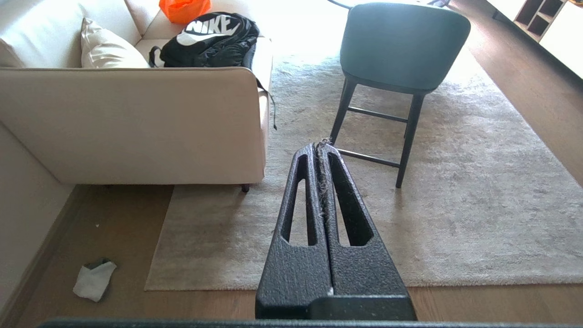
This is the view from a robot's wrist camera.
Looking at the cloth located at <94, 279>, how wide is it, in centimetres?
11.5 cm, roughly.
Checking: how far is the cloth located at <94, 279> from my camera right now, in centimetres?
Looks like 106.9 cm.
